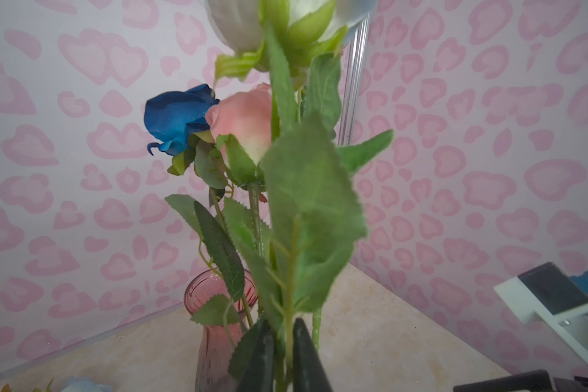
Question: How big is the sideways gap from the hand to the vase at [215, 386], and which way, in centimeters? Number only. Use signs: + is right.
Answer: -9.0

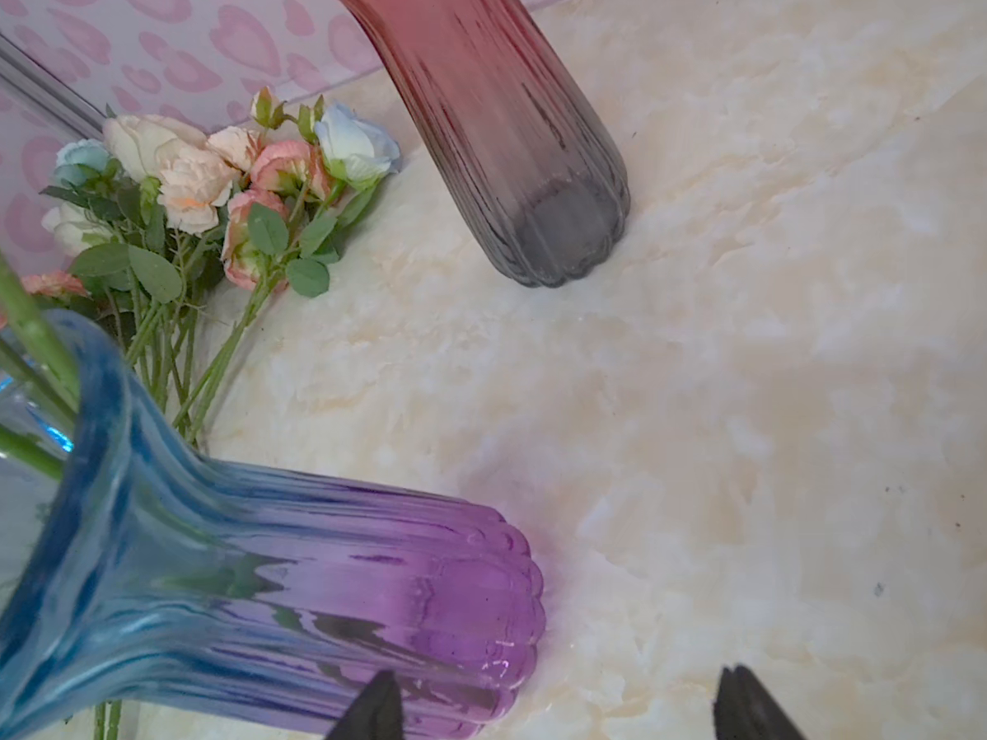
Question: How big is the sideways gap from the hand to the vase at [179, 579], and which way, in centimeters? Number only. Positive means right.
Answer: -8.8

